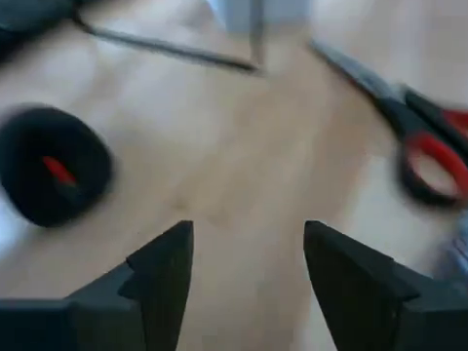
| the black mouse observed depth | 18.0 centimeters. |
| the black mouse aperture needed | 5.9 centimeters. |
